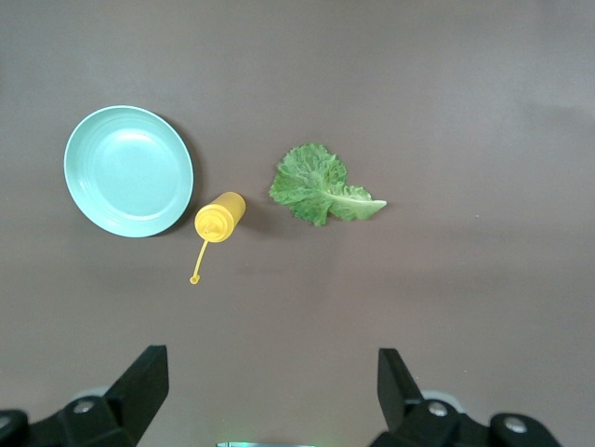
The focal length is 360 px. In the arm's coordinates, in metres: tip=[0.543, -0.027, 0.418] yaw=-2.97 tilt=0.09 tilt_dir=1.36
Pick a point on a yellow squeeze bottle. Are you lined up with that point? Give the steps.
Yellow squeeze bottle: pixel (218, 218)
Spot straight below the gripper: (298, 211)
Offset right in the image ~ -0.092 m
Offset up in the image ~ 0.016 m
Image right, in the arm's axes = (cos(yaw), sin(yaw)) = (cos(-2.97), sin(-2.97)) = (-0.985, -0.171)
Image up, in the arm's axes = (-sin(yaw), cos(yaw)) = (0.171, -0.985)
Move = offset right * image right + offset up * image up = -0.092 * (-0.985, -0.171) + 0.016 * (0.171, -0.985) = (0.093, 0.000) m
New position = tip + move = (0.543, -0.027) + (0.093, 0.000) = (0.636, -0.027) m
Distance to move = sqrt(0.093**2 + 0.000**2) = 0.093 m
Lined up (within 0.02 m)? 0.093 >= 0.02, so no
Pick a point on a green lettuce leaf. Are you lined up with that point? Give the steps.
Green lettuce leaf: pixel (309, 185)
Spot straight below the gripper: (298, 211)
Offset right in the image ~ 0.017 m
Offset up in the image ~ 0.041 m
Image right, in the arm's axes = (cos(yaw), sin(yaw)) = (cos(-2.97), sin(-2.97)) = (-0.985, -0.171)
Image up, in the arm's axes = (-sin(yaw), cos(yaw)) = (0.171, -0.985)
Move = offset right * image right + offset up * image up = 0.017 * (-0.985, -0.171) + 0.041 * (0.171, -0.985) = (-0.010, -0.043) m
New position = tip + move = (0.543, -0.027) + (-0.010, -0.043) = (0.533, -0.070) m
Distance to move = sqrt((-0.010)**2 + (-0.043)**2) = 0.044 m
Lined up (within 0.02 m)? 0.044 >= 0.02, so no
